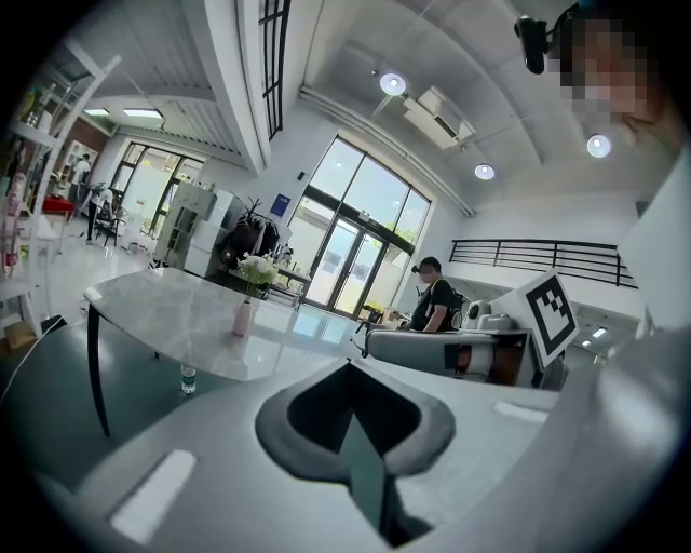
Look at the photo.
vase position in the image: (243, 317)
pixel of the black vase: no black vase in this image
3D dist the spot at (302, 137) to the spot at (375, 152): 1.95 m
